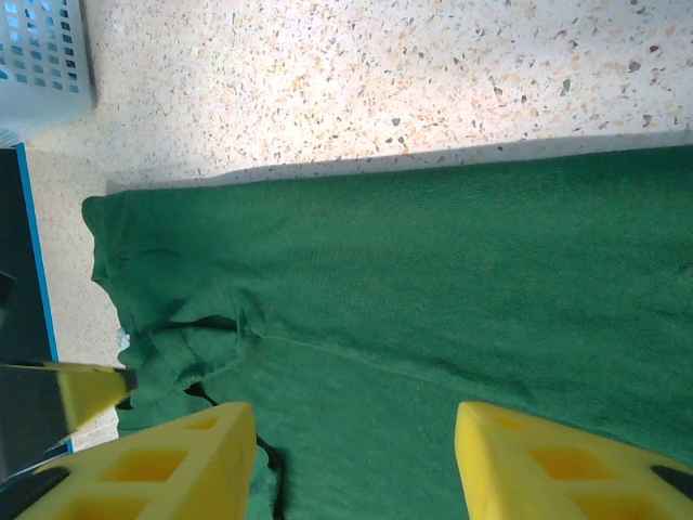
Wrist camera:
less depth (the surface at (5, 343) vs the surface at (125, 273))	the surface at (125, 273)
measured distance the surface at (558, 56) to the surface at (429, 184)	6.6 cm
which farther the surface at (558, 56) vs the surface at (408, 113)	the surface at (408, 113)
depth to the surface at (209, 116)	28.6 cm
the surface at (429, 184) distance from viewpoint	18.4 cm
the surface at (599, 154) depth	14.4 cm
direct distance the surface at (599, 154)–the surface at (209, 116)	23.8 cm
